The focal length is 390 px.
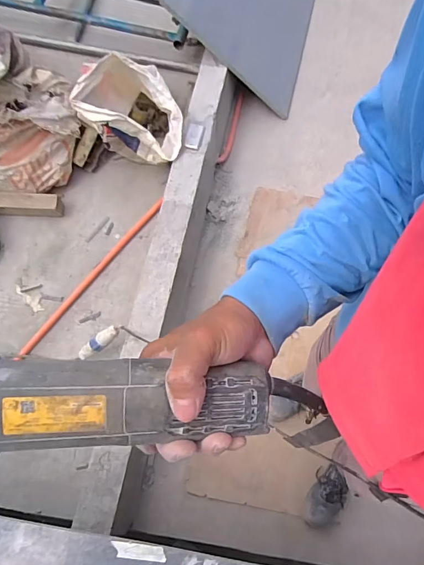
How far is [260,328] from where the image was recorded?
0.972 ft

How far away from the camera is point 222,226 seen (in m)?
1.624

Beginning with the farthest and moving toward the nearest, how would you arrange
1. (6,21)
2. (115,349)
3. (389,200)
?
(6,21)
(115,349)
(389,200)

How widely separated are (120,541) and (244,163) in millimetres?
1461

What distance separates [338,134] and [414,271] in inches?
67.39

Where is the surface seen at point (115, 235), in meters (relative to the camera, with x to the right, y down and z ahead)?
(-0.367, -0.165, 1.685)

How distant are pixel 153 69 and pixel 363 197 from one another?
1661 mm

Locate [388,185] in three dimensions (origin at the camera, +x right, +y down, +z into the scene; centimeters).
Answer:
(14.2, -7.4, 31.4)

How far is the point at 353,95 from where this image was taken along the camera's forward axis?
1782mm

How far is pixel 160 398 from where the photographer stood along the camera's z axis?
247mm

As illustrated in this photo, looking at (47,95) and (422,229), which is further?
(47,95)

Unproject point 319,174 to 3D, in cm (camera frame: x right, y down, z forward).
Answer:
(46.5, -43.3, 170.8)

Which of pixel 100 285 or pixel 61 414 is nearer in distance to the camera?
pixel 61 414

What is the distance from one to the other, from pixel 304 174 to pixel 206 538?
1.432 meters

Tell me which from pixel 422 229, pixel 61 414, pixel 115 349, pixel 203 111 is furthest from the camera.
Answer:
pixel 203 111

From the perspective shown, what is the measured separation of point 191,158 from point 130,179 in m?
0.403

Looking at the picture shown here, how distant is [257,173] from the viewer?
1710mm

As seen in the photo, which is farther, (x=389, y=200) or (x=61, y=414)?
(x=389, y=200)

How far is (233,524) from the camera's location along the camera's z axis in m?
1.160

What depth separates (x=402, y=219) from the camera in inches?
12.53

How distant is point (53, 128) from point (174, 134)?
470 mm

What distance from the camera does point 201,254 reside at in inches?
61.54

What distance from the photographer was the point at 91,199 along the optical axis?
177.3 cm
